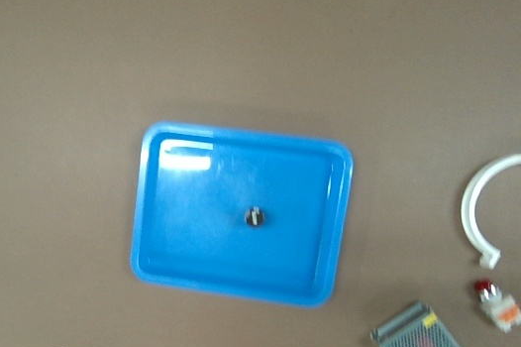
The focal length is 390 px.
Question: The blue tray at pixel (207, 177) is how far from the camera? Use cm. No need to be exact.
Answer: 64 cm, roughly.

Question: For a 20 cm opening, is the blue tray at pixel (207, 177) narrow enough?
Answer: no

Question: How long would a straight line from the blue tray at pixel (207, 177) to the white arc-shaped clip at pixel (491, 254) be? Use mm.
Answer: Estimated: 460 mm.

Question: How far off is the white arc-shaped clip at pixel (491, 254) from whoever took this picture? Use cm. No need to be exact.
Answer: Somewhere near 59 cm.

